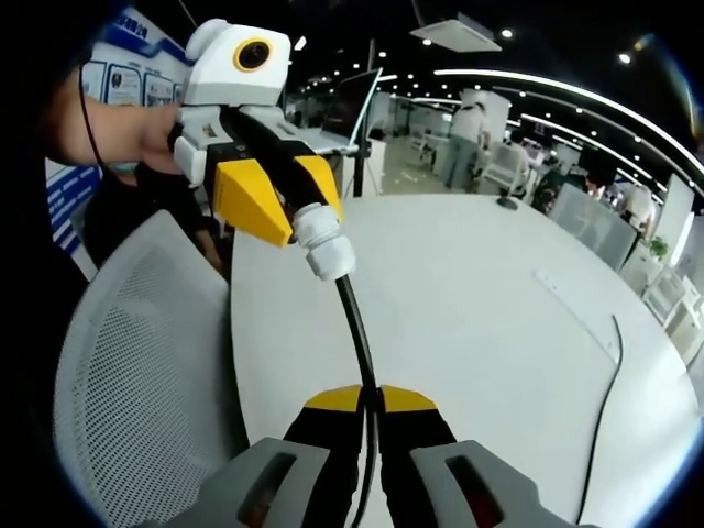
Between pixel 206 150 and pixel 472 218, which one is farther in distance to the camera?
pixel 472 218

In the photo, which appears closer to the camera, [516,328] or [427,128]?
[516,328]

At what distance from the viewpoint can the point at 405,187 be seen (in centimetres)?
314.6

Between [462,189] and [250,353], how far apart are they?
3866 mm

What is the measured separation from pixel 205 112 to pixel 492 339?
39.7 cm

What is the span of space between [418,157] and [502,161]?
2264 mm

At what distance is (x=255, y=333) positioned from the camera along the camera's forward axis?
0.266m

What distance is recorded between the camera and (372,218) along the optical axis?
0.547m

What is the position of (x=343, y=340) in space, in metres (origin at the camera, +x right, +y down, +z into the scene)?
(-0.022, 0.081, 0.274)

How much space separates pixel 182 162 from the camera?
0.290 ft

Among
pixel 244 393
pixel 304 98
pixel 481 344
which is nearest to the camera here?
pixel 244 393

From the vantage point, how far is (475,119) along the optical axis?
2661mm

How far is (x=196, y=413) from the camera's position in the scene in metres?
0.156

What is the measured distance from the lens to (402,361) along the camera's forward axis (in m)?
0.255

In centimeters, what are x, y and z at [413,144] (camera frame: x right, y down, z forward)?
(110.7, -281.1, 442.5)

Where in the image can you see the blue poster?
[138, 45]

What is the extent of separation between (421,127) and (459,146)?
77.77 inches

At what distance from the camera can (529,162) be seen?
8.271ft
